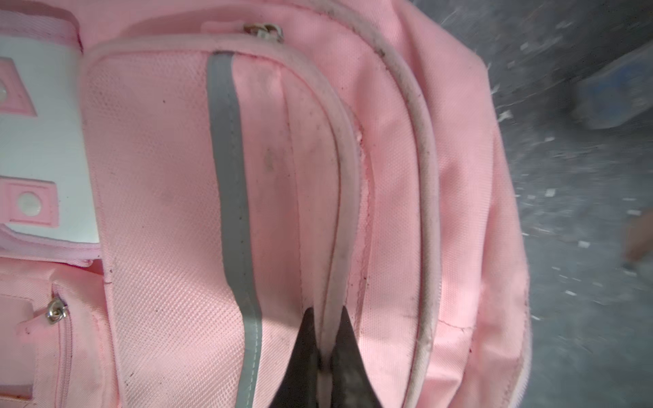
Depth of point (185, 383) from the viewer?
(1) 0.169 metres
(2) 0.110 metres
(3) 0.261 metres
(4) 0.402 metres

(2)

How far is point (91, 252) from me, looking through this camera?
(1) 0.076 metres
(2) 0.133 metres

(2)

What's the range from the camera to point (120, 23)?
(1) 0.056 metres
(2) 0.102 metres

(2)

